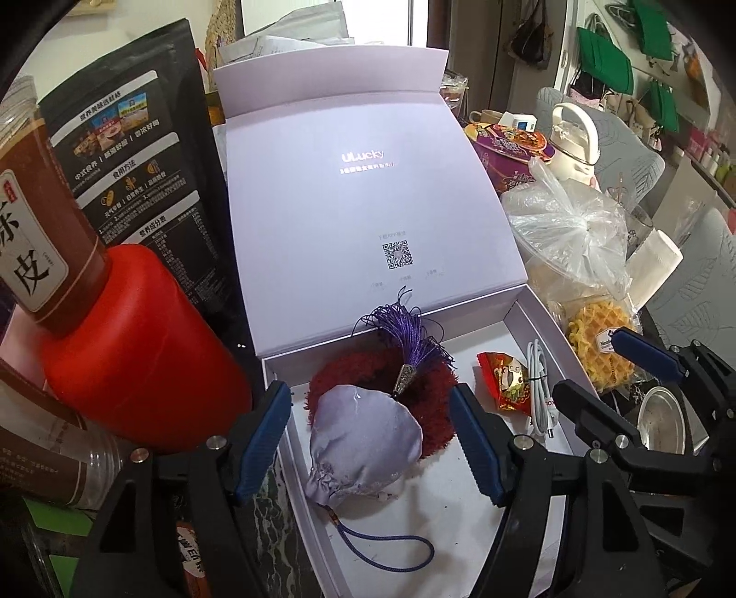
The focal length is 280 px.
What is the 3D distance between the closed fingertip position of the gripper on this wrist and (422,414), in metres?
0.056

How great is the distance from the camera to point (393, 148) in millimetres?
210

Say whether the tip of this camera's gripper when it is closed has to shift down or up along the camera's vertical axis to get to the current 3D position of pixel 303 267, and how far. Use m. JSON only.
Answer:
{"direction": "up", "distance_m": 0.065}

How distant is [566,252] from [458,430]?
18.8 centimetres

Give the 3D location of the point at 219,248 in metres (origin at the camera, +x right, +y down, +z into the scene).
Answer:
(-0.122, -0.052, 0.208)

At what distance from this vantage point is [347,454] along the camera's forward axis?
13.1 centimetres

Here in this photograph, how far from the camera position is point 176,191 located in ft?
0.494

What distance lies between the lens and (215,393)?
15.7cm

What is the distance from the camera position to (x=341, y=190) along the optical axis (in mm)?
198

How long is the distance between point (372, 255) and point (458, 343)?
114mm

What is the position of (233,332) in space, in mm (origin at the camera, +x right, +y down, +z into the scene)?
(-129, 21, 255)

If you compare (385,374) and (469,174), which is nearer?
(385,374)

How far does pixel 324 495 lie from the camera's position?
0.134 m

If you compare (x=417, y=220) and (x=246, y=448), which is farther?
(x=417, y=220)

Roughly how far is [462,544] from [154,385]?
224 mm

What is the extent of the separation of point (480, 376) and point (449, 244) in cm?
11.5

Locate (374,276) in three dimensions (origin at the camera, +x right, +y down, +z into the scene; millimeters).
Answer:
(6, -24, 193)

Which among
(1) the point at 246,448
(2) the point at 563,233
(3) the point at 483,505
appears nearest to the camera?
(1) the point at 246,448

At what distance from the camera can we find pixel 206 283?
20.7 centimetres

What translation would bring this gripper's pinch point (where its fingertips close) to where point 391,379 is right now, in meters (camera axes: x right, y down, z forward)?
(0.016, 0.009, 0.048)

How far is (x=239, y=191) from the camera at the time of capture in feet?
0.616

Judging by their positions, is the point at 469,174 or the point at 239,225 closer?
the point at 239,225

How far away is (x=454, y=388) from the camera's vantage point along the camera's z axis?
0.110 meters

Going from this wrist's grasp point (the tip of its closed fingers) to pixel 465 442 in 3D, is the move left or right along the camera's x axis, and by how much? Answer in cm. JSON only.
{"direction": "right", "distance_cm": 3.7}

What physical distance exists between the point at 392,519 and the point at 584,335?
22.5 centimetres

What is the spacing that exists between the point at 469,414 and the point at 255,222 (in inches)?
7.14

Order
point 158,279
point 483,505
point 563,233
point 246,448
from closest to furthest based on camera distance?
point 246,448, point 158,279, point 483,505, point 563,233
